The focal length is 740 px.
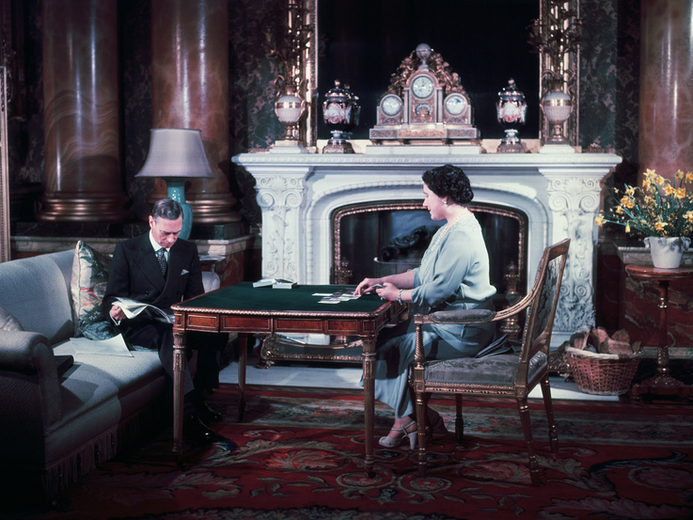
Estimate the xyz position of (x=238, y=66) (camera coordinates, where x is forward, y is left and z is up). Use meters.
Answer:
(5.91, 0.87, 1.56)

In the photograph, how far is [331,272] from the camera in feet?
19.0

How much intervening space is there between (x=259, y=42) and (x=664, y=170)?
3.19 metres

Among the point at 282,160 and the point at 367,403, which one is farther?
the point at 282,160

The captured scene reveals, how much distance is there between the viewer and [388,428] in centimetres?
394

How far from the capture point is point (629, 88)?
540 cm

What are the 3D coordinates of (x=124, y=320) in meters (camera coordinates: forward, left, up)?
(3.68, 1.11, -0.30)

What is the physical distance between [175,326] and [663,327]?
3075 mm

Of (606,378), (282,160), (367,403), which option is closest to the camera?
(367,403)

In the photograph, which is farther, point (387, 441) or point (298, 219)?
point (298, 219)

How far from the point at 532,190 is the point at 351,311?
2628 mm

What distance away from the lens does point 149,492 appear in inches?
123

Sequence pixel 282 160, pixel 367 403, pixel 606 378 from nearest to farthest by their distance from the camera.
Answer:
pixel 367 403 → pixel 606 378 → pixel 282 160

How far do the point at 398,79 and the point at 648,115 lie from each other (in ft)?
5.94

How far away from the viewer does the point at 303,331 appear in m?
3.24

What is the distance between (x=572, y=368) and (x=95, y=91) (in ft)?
13.2

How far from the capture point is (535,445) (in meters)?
3.69

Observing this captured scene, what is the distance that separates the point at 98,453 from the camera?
331 cm

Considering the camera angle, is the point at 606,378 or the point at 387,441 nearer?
the point at 387,441

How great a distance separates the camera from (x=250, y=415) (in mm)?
4192

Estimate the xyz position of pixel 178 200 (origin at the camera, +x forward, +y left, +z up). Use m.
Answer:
(5.03, 1.15, 0.41)

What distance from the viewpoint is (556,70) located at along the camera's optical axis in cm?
526

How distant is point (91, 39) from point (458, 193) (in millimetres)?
3499
